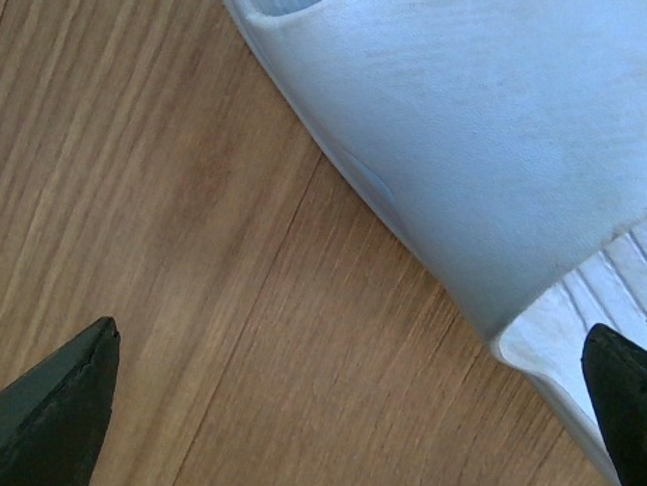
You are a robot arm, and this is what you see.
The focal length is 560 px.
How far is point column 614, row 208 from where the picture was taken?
0.096 meters.
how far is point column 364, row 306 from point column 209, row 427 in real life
Straight line: 0.063 meters.
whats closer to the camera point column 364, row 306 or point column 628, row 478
That would be point column 628, row 478.
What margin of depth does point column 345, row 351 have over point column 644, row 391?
Roughly 0.089 meters farther from the camera.
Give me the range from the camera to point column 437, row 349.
Roughly 0.174 meters from the viewpoint.
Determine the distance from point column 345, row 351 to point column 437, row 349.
Around 0.028 meters.
